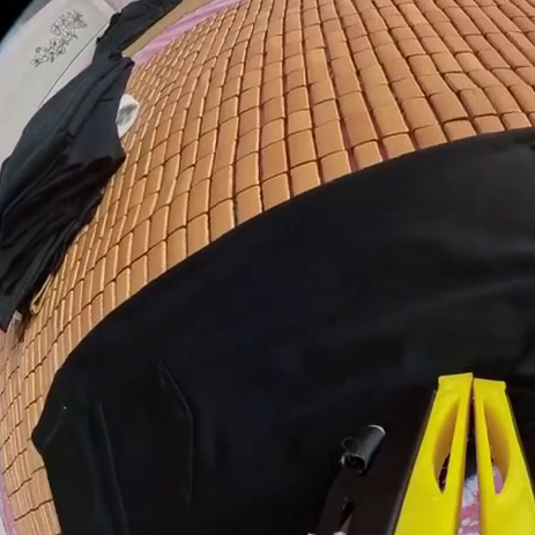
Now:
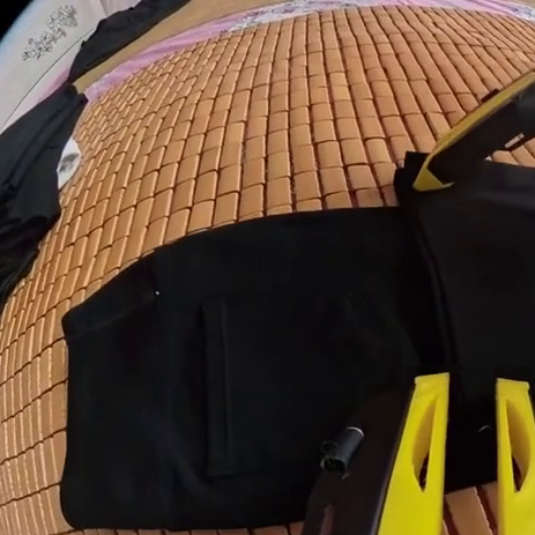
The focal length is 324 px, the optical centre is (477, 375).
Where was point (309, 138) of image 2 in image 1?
[389, 72]
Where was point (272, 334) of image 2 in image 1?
[395, 226]
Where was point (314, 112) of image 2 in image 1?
[387, 52]
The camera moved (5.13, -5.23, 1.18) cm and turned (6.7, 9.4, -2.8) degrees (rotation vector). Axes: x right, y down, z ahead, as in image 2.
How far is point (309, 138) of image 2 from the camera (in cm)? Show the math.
Match in image 1: (389, 72)
Lens distortion: too large to triangulate
Depth ≈ 24.8 cm
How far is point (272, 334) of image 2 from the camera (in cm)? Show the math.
Match in image 1: (395, 226)
Lens distortion: too large to triangulate
Depth ≈ 18.7 cm
